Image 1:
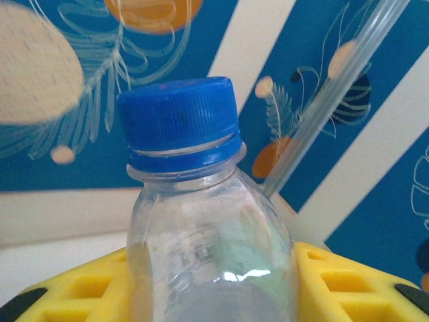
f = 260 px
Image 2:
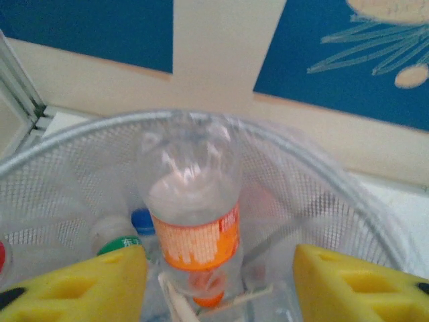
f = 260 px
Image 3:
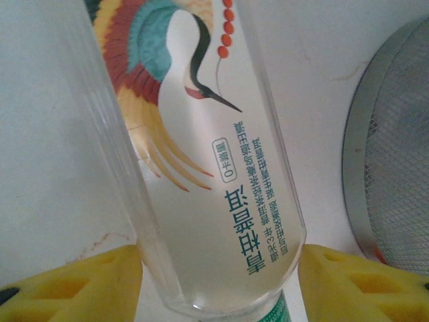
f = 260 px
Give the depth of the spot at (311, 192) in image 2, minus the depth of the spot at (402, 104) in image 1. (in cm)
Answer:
-43.7
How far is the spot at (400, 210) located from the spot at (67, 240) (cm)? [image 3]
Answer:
16.9
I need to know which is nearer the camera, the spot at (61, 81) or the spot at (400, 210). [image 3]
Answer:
spot at (61, 81)
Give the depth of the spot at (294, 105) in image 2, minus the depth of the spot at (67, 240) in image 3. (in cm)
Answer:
29.4
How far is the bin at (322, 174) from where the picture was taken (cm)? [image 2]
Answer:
17.5
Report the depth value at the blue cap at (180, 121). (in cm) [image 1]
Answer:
6.8
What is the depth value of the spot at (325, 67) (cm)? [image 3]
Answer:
16.1
